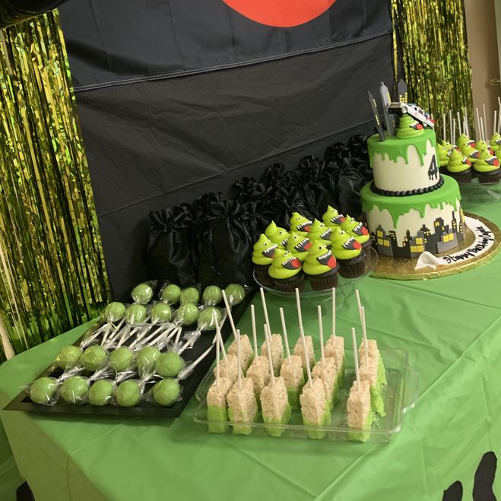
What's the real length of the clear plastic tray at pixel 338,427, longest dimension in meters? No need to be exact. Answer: Roughly 0.3 m at its longest.
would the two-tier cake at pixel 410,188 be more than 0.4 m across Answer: No
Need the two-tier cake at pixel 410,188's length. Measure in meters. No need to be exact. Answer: It comes to about 0.3 m.
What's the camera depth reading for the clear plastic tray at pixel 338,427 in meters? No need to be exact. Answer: 1.1 m from the camera.
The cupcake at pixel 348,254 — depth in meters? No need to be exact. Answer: Roughly 1.4 m from the viewpoint.
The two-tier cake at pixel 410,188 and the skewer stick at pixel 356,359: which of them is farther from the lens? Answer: I think the two-tier cake.
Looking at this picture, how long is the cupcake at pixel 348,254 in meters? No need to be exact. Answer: That's around 0.1 m.
